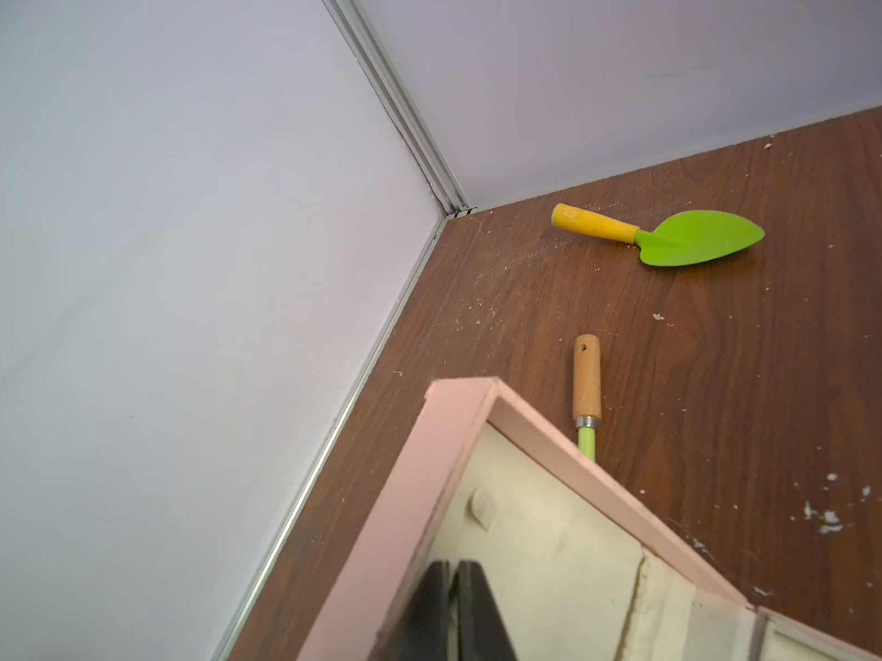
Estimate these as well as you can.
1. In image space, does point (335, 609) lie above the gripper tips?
No.
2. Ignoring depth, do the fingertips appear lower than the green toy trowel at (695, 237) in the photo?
Yes.
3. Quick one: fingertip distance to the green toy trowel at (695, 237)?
Distance from the claw tips to the green toy trowel is estimated at 39.1 centimetres.
